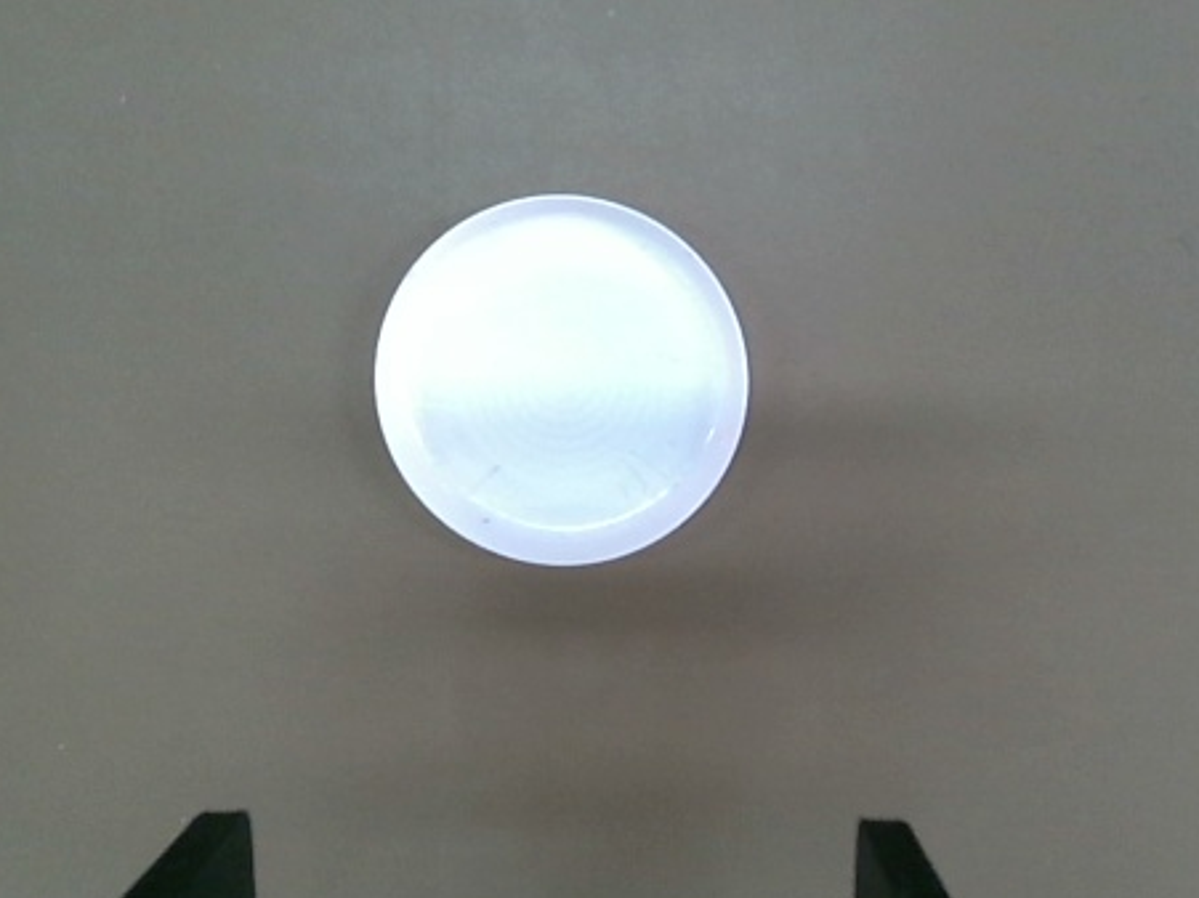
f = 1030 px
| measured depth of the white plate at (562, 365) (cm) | 51.2 |
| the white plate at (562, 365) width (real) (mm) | 181 |
